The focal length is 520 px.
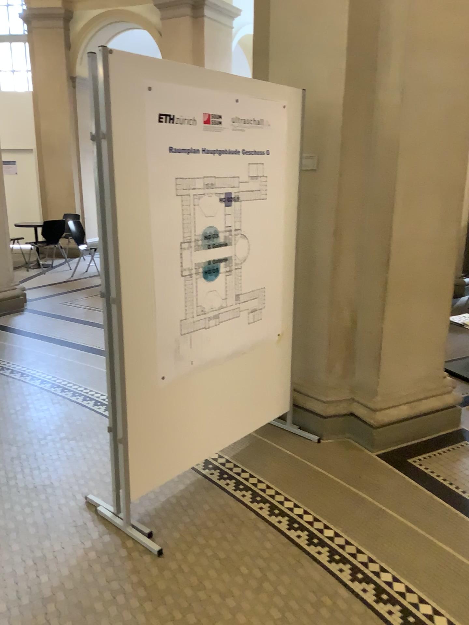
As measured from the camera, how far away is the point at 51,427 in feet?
10.5

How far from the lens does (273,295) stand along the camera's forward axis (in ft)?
9.20

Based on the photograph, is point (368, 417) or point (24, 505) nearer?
point (24, 505)

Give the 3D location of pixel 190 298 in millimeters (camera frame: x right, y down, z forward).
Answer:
(-200, -57, 2305)

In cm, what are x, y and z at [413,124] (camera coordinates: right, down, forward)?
(91, -95, 265)

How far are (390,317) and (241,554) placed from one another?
1482 millimetres

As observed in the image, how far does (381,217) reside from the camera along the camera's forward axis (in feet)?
9.16

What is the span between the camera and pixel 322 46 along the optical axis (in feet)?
8.89

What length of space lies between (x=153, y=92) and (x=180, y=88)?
0.47 feet

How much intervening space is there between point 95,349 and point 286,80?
2.77 meters

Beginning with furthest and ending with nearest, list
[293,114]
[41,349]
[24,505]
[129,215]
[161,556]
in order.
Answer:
[41,349], [293,114], [24,505], [161,556], [129,215]

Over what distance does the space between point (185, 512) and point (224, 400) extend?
565 millimetres

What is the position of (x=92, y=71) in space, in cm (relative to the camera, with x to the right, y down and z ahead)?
(-51, -86, 186)

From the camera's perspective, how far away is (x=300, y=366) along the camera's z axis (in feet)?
10.2

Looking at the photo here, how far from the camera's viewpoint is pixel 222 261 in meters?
2.42

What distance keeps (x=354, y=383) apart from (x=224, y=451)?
0.87m

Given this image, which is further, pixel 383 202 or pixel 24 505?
pixel 383 202

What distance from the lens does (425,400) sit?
3150mm

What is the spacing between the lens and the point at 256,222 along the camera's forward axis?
101 inches

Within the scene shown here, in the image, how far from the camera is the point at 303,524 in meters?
2.31

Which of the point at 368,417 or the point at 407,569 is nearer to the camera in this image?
the point at 407,569

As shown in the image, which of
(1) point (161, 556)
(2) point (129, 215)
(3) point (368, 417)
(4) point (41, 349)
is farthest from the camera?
(4) point (41, 349)

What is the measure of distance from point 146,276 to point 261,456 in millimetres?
1314
